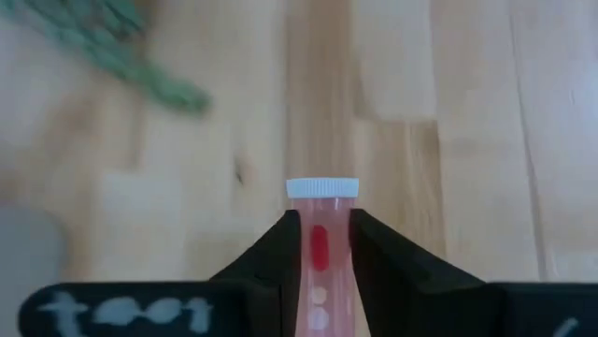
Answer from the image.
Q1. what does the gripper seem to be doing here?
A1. it seems to be picking up or holding a small capped tube.

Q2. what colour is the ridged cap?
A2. white

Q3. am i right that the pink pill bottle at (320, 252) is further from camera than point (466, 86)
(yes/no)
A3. No

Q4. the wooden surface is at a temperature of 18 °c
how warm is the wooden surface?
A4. 18 °c

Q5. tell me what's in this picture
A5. a black gripper has a small pink see-through tube with a white cap between its fingers, over a wooden surface with a blurry green thing and a grey shape off to the left.

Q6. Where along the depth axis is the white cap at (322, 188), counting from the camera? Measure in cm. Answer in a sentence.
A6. It's about 12.3 cm away.

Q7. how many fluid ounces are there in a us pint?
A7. there are 16 fluid ounces in a us pint.

